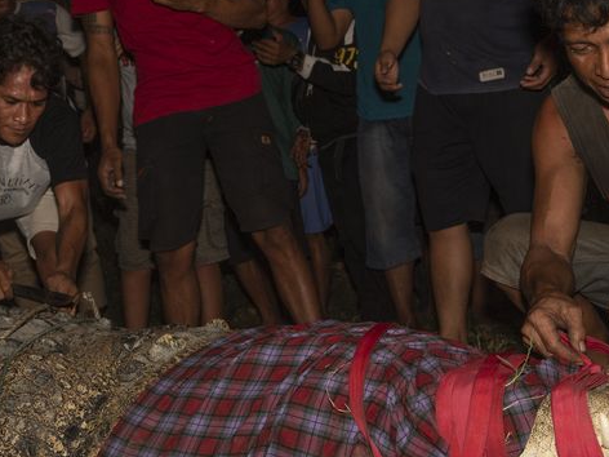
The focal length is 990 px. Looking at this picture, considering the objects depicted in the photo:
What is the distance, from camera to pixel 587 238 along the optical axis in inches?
126

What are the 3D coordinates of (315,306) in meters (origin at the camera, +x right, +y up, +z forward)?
(0.04, -0.31, 4.00)

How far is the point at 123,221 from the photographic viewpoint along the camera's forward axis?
15.0 feet

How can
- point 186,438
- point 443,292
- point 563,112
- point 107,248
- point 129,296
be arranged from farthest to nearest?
1. point 107,248
2. point 129,296
3. point 443,292
4. point 563,112
5. point 186,438

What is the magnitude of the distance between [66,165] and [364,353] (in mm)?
2235

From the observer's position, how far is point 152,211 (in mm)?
4006

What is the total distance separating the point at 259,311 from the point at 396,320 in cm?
77

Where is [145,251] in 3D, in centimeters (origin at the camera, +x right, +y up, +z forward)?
(-74, -11, 457)

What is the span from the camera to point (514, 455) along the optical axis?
2.05 m

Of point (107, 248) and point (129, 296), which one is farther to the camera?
point (107, 248)

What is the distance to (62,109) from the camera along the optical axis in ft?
13.3

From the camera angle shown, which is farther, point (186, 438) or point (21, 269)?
point (21, 269)

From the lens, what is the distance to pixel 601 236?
10.5 ft

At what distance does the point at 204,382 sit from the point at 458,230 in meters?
1.72

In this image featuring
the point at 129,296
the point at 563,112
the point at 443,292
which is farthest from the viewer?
the point at 129,296

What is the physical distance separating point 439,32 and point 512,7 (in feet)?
0.90

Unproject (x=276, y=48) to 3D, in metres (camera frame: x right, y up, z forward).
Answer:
(-0.14, 0.86, 4.77)

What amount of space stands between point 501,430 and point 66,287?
1882 mm

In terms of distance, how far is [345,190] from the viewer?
4.80 meters

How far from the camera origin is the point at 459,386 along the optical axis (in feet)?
6.78

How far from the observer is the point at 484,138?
12.3 ft

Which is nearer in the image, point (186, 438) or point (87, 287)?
point (186, 438)

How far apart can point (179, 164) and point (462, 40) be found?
47.0 inches
